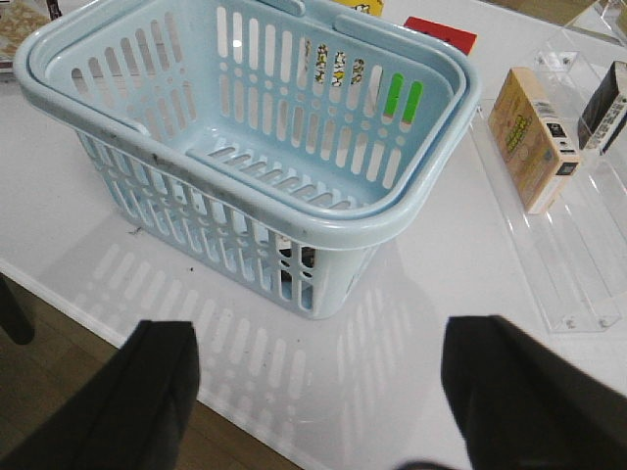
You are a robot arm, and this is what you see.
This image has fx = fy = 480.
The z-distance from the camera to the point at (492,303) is 0.466 meters.
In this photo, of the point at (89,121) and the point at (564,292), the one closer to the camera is the point at (89,121).
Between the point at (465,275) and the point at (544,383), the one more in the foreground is the point at (544,383).
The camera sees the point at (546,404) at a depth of 0.080 meters.
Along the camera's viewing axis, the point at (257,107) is 0.534 meters out.
